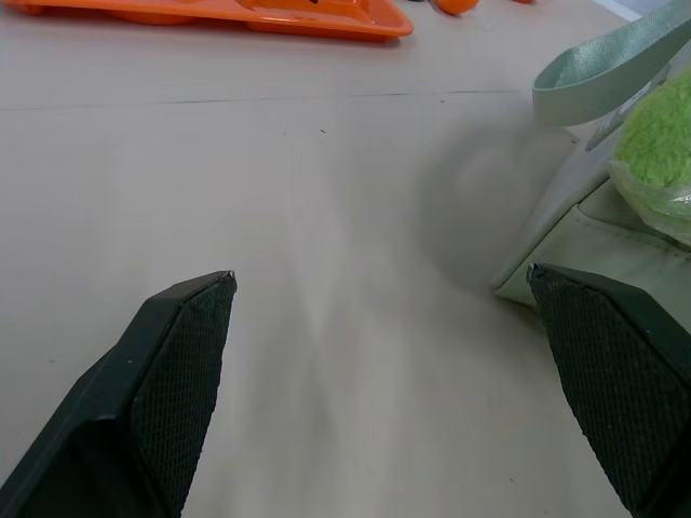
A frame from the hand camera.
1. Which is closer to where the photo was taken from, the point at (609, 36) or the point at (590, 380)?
The point at (590, 380).
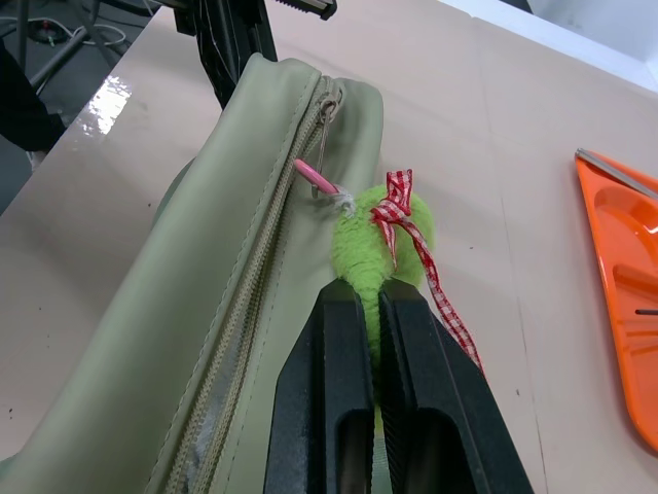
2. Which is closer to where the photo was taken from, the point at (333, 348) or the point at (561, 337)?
The point at (333, 348).
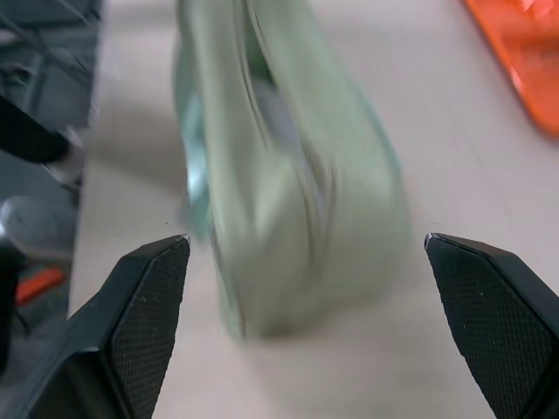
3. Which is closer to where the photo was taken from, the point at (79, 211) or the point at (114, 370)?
The point at (114, 370).
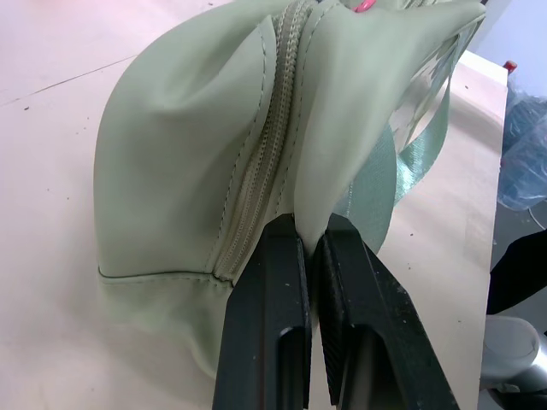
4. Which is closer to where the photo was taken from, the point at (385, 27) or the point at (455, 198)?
The point at (385, 27).
